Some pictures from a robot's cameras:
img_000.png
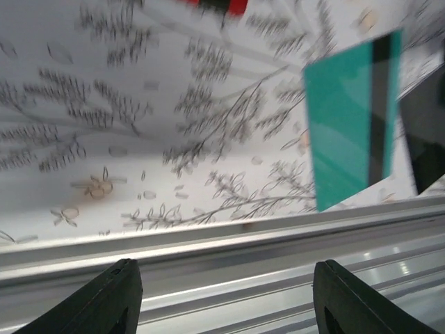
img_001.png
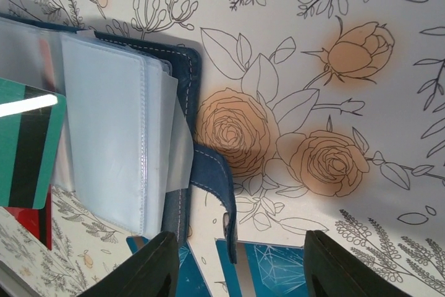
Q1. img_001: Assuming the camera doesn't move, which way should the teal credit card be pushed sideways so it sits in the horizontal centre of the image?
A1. right

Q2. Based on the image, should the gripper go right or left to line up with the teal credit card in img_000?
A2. right

